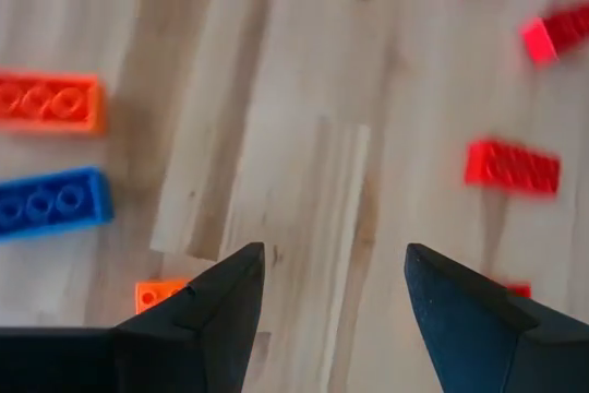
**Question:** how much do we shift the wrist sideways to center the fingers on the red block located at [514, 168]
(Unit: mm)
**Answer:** right by 135

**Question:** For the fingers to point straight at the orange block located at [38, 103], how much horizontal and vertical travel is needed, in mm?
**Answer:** left by 170, up by 38

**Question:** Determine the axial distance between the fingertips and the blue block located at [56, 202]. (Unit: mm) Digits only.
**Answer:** 93

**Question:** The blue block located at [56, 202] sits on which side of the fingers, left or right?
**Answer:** left

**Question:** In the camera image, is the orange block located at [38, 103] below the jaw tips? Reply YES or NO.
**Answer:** NO.

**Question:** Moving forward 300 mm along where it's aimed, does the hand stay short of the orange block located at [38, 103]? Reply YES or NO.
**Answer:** NO.

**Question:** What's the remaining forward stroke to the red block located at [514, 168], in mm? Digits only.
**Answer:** 145

